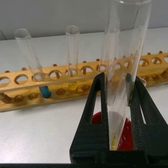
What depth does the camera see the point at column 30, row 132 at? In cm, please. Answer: approx. 32.3 cm
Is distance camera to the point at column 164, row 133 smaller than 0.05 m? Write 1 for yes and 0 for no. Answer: 0
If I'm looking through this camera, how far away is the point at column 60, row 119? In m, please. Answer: approx. 0.335 m
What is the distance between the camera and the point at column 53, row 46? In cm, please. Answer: approx. 44.5 cm
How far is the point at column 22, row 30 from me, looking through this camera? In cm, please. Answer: approx. 20.5 cm
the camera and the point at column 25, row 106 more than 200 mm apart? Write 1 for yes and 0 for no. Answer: 1
